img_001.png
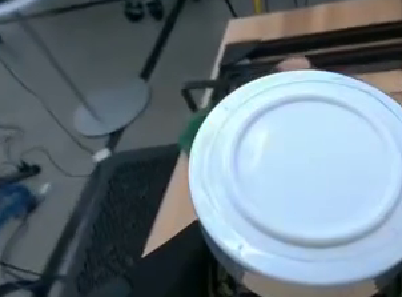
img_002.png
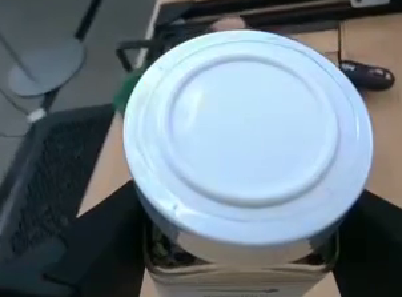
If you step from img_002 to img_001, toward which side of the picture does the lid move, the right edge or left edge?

right edge

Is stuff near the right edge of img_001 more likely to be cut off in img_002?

no

